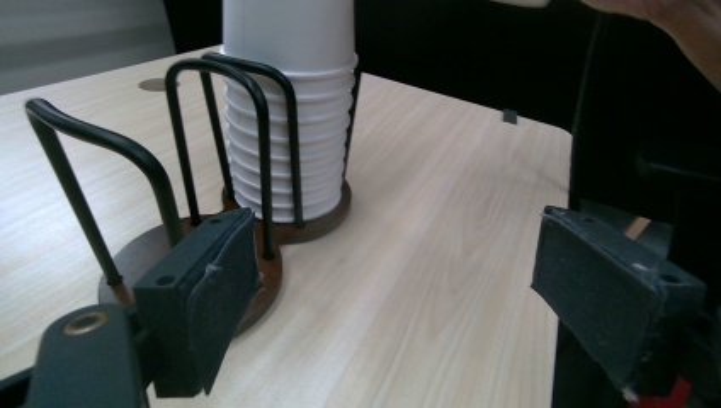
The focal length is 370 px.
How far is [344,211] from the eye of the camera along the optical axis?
300 millimetres

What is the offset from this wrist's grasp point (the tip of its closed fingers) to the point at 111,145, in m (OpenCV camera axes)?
(-0.096, -0.028, 0.013)

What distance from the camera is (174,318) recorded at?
6.0cm

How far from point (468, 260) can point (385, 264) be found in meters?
0.067

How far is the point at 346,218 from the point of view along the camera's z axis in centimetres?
30.8

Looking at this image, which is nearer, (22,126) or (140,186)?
(140,186)

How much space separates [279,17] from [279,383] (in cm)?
19.6

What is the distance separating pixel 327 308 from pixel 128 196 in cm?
19.4

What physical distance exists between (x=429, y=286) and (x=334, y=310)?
2.78 inches

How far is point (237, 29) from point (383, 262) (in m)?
0.178

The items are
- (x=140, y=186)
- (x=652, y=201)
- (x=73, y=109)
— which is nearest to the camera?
(x=140, y=186)

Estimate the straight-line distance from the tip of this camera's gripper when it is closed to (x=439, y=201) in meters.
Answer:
0.239

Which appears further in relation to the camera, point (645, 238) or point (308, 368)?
point (645, 238)

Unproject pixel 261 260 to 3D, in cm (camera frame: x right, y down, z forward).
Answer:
(-6.6, 3.8, 24.5)

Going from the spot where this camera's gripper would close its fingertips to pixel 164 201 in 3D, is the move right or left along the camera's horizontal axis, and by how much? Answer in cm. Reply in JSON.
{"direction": "left", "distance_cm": 8.4}

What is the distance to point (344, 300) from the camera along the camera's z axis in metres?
0.242

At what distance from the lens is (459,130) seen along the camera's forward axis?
0.472 meters

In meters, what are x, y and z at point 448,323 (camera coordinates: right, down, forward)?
(0.056, 0.077, 0.237)

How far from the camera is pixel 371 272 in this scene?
0.867 ft

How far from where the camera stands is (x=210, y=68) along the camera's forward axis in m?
0.197

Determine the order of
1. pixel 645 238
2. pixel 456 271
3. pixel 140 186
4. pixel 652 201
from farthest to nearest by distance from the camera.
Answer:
pixel 645 238
pixel 652 201
pixel 140 186
pixel 456 271

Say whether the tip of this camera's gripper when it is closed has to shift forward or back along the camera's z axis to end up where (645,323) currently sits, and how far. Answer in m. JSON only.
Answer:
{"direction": "back", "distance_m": 0.057}

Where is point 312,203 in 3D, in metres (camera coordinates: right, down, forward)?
(-0.036, -0.001, 0.273)

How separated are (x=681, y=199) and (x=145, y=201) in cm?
49.5

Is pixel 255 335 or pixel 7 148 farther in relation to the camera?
pixel 7 148

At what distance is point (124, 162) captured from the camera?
335 millimetres

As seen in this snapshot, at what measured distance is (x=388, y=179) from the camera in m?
0.363
